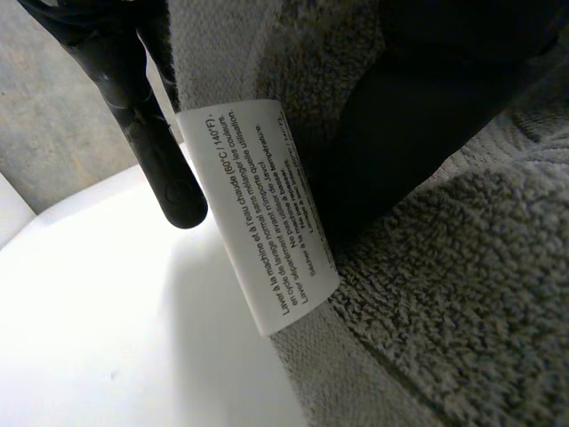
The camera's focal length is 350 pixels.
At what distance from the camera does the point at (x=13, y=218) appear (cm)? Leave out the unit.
46
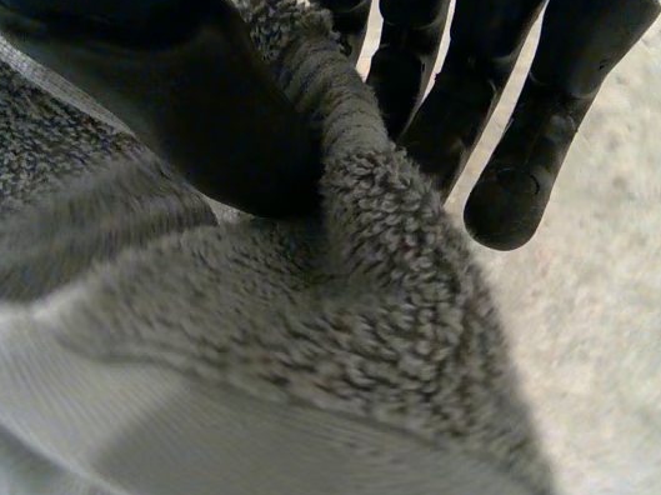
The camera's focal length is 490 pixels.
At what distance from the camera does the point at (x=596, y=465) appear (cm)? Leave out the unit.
57
